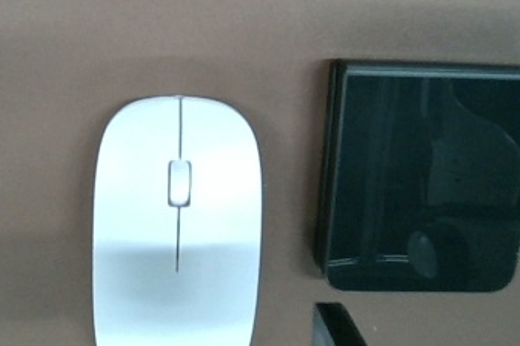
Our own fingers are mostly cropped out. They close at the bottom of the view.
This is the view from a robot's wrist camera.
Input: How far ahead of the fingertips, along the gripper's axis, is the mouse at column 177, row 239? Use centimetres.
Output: Approximately 3.2 cm.
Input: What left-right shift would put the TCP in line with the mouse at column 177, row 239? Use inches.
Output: 0.4 in to the right, approximately.
